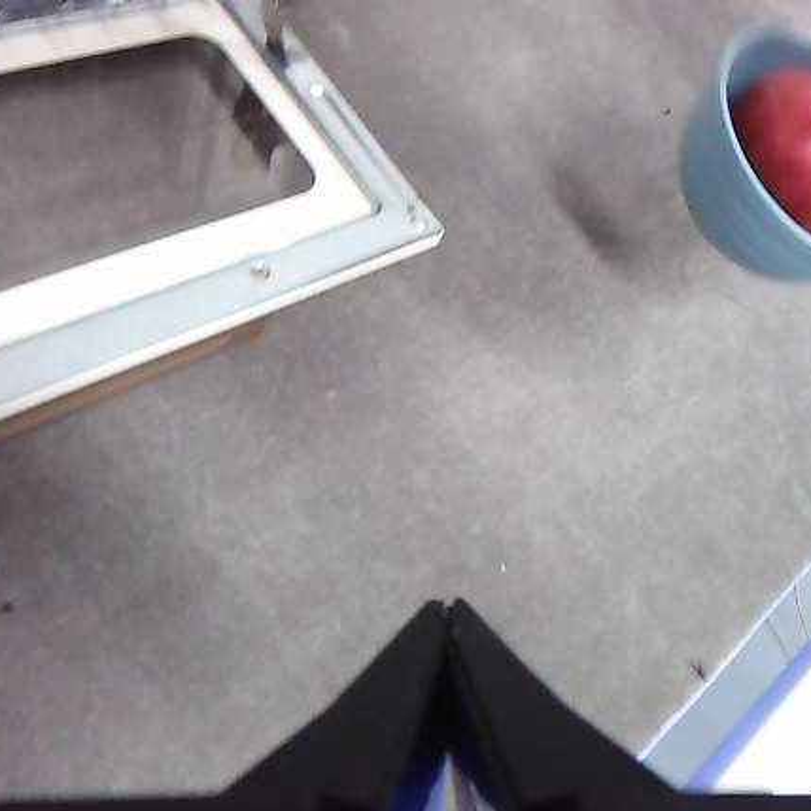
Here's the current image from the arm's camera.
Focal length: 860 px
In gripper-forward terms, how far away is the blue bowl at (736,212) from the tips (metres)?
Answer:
0.279 metres ahead.
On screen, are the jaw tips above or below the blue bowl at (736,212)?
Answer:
In the image, the jaw tips are below the blue bowl at (736,212).
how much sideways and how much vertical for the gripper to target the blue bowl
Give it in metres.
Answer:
Move the gripper 0.124 metres right and 0.039 metres up.
